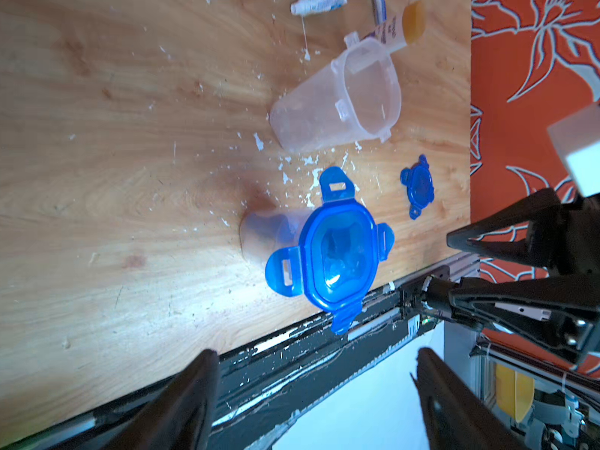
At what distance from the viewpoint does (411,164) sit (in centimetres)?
49.4

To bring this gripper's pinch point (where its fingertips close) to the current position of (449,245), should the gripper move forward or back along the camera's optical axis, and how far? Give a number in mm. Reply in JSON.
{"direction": "forward", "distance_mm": 124}

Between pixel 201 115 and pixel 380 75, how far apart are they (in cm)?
18.8

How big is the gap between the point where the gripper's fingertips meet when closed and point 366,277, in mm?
126

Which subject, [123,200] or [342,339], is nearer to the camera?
[123,200]

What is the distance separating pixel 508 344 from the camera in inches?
27.14

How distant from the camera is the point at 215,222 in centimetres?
28.8

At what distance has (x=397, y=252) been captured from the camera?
19.04 inches

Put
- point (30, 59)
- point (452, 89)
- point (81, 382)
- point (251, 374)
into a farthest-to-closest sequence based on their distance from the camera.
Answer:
point (452, 89)
point (251, 374)
point (81, 382)
point (30, 59)

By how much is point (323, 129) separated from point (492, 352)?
83.4 centimetres

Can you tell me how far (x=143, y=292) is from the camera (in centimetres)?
25.5

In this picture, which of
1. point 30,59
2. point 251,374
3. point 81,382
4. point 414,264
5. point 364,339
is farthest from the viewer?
point 414,264

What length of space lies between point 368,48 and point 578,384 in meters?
0.836

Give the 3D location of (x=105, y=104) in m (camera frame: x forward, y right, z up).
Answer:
(0.229, -0.168, 0.098)

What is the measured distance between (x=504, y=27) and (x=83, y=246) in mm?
968

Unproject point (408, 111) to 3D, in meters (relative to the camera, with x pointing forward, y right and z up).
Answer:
(0.478, 0.216, 0.209)

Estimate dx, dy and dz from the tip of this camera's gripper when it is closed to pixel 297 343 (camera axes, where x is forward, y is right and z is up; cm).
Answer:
(26.7, -0.9, -11.0)

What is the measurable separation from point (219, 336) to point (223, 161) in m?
0.187

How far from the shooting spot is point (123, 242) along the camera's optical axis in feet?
0.799

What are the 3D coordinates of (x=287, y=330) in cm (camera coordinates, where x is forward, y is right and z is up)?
(35.3, -1.6, -13.6)

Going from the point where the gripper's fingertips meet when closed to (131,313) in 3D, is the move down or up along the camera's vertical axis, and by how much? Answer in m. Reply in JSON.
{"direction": "down", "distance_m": 0.030}

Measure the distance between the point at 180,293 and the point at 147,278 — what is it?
0.112ft

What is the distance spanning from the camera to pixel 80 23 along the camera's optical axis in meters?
0.216

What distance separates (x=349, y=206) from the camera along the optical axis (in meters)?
0.195

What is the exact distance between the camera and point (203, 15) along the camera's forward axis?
266 mm

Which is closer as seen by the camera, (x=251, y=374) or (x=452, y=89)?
(x=251, y=374)

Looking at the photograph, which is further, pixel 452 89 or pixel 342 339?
pixel 452 89
